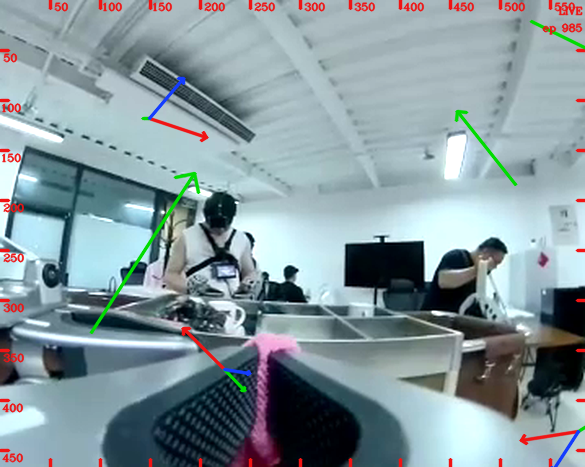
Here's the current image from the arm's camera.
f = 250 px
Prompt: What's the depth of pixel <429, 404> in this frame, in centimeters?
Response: 6.5 cm.

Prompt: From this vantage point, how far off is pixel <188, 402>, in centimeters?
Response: 6.4 cm.

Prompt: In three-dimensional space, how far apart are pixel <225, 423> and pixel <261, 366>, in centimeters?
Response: 3.0 cm.

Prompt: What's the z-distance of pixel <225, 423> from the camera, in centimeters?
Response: 8.0 cm.

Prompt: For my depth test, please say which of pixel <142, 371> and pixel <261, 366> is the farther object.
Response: Pixel <261, 366>.

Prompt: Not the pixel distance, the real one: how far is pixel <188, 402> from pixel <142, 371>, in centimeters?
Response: 2.1 cm.

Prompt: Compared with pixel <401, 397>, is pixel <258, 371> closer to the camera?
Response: No.

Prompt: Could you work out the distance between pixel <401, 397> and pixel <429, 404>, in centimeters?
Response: 0.9 cm.

